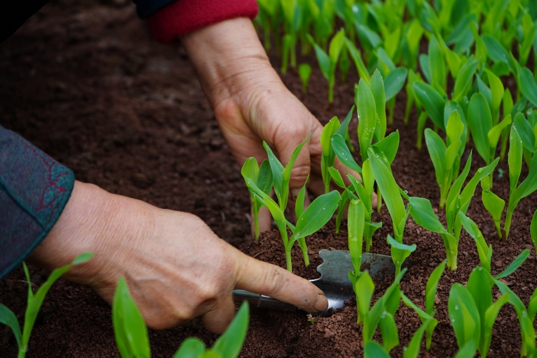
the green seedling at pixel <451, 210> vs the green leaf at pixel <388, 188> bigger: The green seedling
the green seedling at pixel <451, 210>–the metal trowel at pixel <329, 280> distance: 11 centimeters
